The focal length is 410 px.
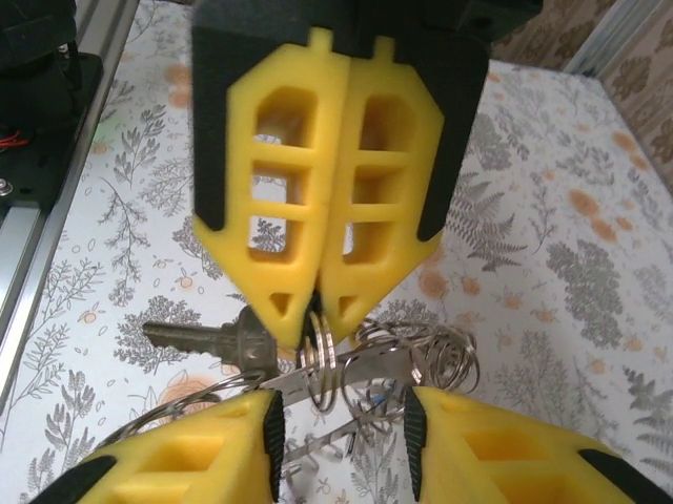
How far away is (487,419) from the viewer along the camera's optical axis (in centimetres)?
7.3

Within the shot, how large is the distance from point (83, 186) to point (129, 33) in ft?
0.768

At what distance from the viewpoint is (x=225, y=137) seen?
0.070m

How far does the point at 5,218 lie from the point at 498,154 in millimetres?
512

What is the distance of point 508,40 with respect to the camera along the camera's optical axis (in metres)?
0.691

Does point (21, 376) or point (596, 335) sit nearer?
point (21, 376)

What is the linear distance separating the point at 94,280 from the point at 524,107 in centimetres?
57.3

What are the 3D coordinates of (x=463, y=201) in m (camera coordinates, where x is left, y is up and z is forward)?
(-0.137, 0.056, 0.453)

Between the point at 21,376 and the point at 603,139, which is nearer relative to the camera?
the point at 21,376

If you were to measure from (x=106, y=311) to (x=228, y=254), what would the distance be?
0.909ft

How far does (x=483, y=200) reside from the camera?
1.515 feet

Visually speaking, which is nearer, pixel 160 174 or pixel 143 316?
pixel 143 316

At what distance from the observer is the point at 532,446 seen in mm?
65

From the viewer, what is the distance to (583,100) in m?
0.631

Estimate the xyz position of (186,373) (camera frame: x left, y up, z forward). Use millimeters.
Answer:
(111, -88, 296)

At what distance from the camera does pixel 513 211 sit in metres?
0.462

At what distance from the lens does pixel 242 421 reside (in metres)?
0.074
